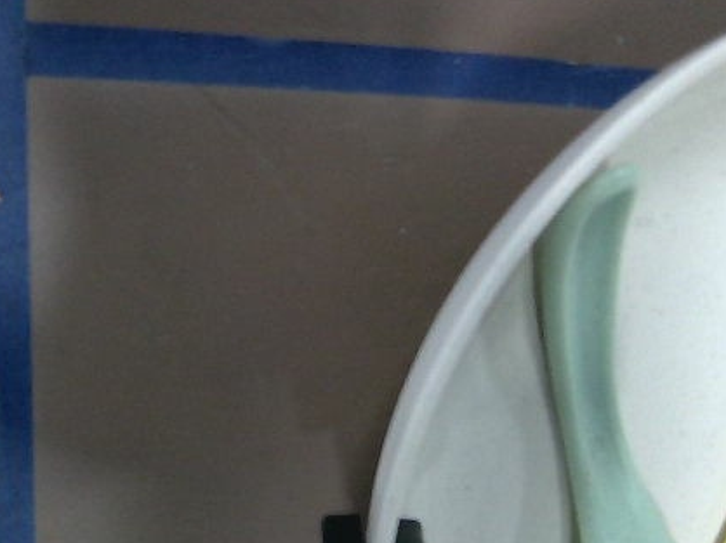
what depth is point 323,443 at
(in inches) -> around 7.7 inches
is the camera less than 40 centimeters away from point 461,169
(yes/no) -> yes
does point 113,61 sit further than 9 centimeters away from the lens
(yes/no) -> yes
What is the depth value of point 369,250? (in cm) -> around 18.9 centimeters
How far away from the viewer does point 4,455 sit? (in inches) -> around 6.7 inches
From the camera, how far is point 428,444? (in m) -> around 0.162 meters
